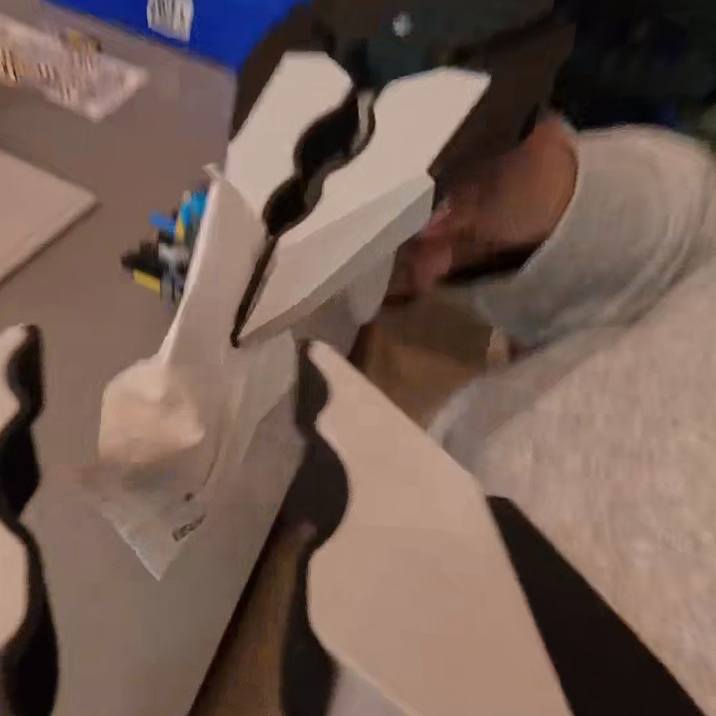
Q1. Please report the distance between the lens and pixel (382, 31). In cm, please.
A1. 22.2 centimetres

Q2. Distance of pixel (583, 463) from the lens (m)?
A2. 0.229 metres

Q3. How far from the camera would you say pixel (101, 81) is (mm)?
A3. 525 millimetres

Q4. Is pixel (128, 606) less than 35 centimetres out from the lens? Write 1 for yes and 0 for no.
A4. 1

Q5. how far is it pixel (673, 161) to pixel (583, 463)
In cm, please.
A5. 15.5 centimetres

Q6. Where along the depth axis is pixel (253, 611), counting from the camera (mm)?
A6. 252 millimetres

